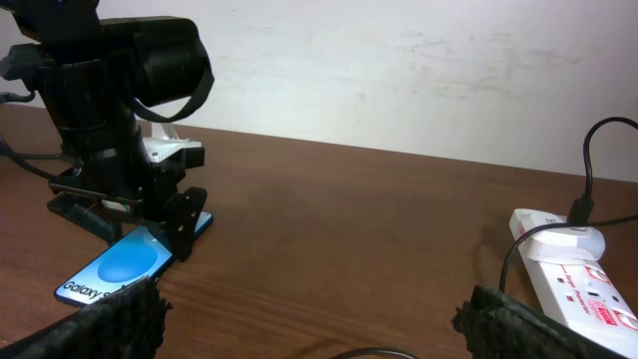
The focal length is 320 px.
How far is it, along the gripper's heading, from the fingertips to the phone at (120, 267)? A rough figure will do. 18cm or so.
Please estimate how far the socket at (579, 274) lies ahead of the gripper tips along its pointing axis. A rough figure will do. Around 17cm to go.
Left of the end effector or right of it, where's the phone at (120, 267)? Left, no doubt.
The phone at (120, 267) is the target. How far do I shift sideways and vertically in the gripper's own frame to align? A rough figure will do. You'd move 20cm left and 14cm down.
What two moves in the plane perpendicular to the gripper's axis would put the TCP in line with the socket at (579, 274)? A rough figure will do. Shift 25cm right and 14cm down.
